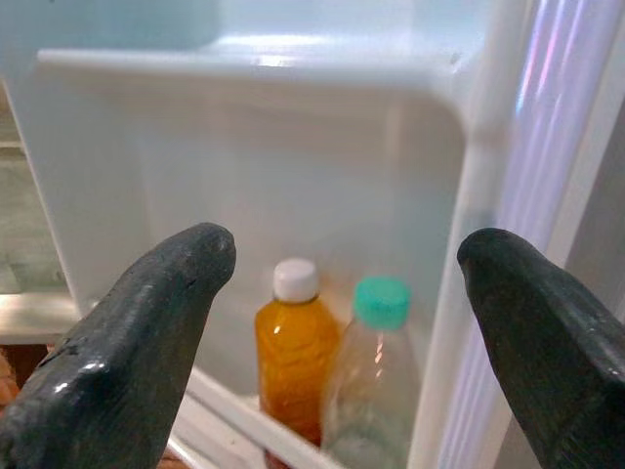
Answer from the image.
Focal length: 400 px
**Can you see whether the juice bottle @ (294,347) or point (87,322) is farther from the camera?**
the juice bottle @ (294,347)

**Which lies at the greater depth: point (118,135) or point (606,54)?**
point (118,135)

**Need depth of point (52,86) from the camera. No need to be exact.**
approximately 29 cm

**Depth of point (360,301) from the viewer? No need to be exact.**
approximately 21 cm

